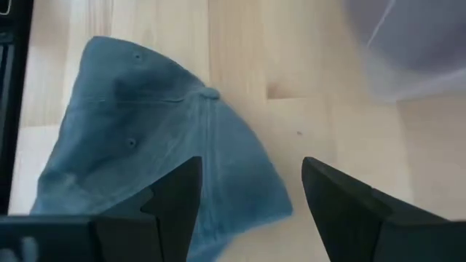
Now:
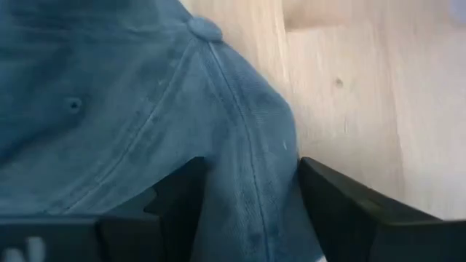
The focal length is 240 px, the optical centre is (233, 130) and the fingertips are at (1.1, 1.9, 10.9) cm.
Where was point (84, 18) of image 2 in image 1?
[147, 94]
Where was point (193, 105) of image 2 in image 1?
[197, 139]
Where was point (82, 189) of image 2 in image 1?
[127, 192]
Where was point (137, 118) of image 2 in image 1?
[163, 149]
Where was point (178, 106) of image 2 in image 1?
[188, 141]
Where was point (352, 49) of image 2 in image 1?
[309, 112]
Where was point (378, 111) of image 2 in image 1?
[325, 153]
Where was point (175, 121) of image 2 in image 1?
[184, 150]
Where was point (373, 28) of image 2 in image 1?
[323, 101]
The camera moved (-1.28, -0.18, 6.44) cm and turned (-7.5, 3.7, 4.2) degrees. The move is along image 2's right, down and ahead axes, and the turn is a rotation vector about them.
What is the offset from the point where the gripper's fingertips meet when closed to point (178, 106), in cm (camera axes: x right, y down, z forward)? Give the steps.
In image 1: (188, 141)
Lens distortion: small
With the camera's turn undone = (188, 141) rotated by (7.5, -3.7, -4.2) degrees = (171, 113)
Shift in x = 171 - 178 = -7 px, too small to triangulate
Depth: about 10.4 cm
Right of the camera = (x - centre x) * depth / focal length = (178 - 233) * 10.4 / 240 = -2.4 cm
Down from the camera = (y - centre y) * depth / focal length = (106 - 130) * 10.4 / 240 = -1.0 cm
Offset = (right, down, depth) - fingertips = (-2.4, -1.0, 10.4) - (1.1, 1.9, 10.9) = (-3.5, -2.9, -0.5) cm
Between the fingers? no
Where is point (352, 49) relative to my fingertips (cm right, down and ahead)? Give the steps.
In image 1: (309, 112)
Lens distortion: small
With the camera's turn undone = (309, 112) rotated by (7.5, -3.7, -4.2) degrees = (291, 76)
Shift in x = 291 - 352 = -61 px
Pixels from centre = 291 - 233 = 58 px
Depth = (focal length * move right - pixels from centre * move ahead) / shift = (240 * (-1.28) - 58 * 6.44) / (-61) = (-307.2 - 373.52) / (-61) = -680.72 / (-61) = 11.2 cm
Right of the camera = (x - centre x) * depth / focal length = (352 - 233) * 11.2 / 240 = 5.6 cm
Down from the camera = (y - centre y) * depth / focal length = (49 - 130) * 11.2 / 240 = -3.8 cm
Offset = (right, down, depth) - fingertips = (5.6, -3.8, 11.2) - (1.1, 1.9, 10.9) = (4.5, -5.7, 0.3) cm
Between the fingers? no
